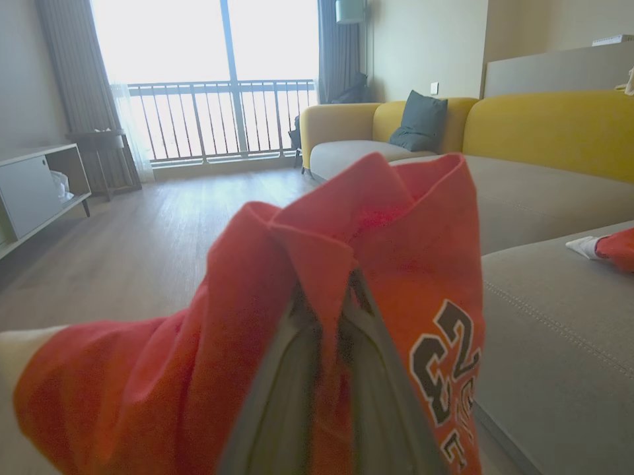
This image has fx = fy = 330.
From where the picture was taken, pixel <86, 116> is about 9 ft away.
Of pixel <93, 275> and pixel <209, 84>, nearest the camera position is pixel <93, 275>.
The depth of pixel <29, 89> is 7 ft.
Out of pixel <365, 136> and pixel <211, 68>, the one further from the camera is pixel <211, 68>.
